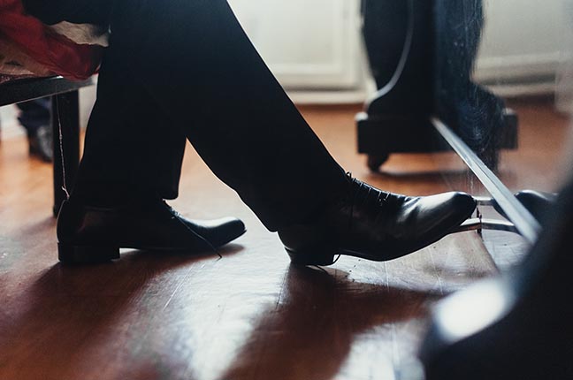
Before I pick it up, is the dark trouser leg located at x=128, y=144 wider than 0.1 meters? Answer in JSON.

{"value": true}

Before I pick it up, is the wooden chair leg located at x=64, y=144 wider than 0.02 meters? Answer in JSON.

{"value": true}

Before I pick it up, is the black leather shoe located at x=376, y=225 wider than 0.056 meters? Answer in JSON.

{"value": true}

Can u tell how long the shoe sole located at x=336, y=251 is
I need it in meters. Answer in JSON.

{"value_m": 0.28}

